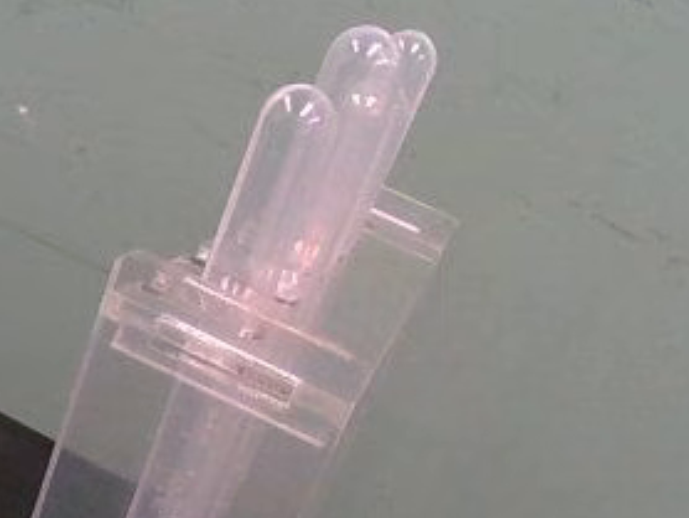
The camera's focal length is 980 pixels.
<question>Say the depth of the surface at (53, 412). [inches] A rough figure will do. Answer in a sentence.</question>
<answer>Relative to the camera, the surface at (53, 412) sits at a depth of 30 inches.</answer>
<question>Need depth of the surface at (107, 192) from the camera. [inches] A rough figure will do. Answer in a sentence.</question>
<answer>Looking through the camera, the surface at (107, 192) is about 28 inches away.</answer>
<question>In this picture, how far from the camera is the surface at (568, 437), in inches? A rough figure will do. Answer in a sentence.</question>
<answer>The surface at (568, 437) sits 26 inches from the camera.</answer>
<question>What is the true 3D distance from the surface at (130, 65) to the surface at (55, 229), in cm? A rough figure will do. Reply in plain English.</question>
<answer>Straight-line distance, the surface at (130, 65) to the surface at (55, 229): 13 centimetres.</answer>
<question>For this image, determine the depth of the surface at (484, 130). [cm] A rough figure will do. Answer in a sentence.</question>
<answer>The camera is separated from the surface at (484, 130) by 63 centimetres.</answer>
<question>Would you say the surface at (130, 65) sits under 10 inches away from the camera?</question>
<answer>No</answer>
